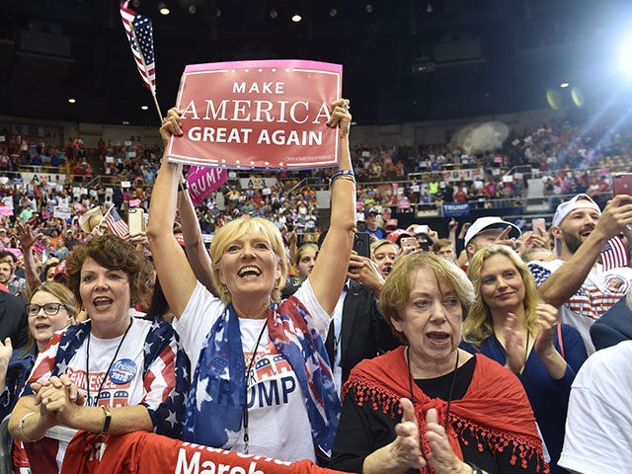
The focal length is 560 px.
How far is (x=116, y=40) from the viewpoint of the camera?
68.6ft

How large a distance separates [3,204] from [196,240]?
1521 cm

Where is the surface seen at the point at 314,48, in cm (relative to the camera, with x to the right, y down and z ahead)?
(-6, -748, 2225)

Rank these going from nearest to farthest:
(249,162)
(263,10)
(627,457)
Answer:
1. (627,457)
2. (249,162)
3. (263,10)

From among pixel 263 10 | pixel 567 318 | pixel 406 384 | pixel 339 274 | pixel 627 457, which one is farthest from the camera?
pixel 263 10

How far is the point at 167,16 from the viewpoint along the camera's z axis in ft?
65.5

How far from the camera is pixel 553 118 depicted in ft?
80.8

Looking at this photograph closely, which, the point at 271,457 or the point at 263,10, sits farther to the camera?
the point at 263,10

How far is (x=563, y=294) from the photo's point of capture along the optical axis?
8.99 feet

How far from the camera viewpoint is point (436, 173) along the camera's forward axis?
66.9 feet

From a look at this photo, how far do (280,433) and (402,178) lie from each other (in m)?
22.0

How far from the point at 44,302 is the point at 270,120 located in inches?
65.3

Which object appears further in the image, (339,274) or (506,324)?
(506,324)

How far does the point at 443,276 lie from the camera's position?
6.05 feet

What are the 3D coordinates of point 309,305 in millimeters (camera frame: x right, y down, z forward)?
(-24, 253, 2059)

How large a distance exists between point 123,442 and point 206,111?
148cm

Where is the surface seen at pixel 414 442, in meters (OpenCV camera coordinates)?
(0.24, 0.51, 1.39)

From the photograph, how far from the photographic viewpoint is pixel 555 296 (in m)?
2.77

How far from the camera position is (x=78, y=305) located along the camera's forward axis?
2.60m

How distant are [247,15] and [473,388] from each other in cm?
2119

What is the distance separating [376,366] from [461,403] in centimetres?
29

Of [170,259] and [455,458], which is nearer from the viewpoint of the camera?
[455,458]

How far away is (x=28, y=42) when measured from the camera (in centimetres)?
1977
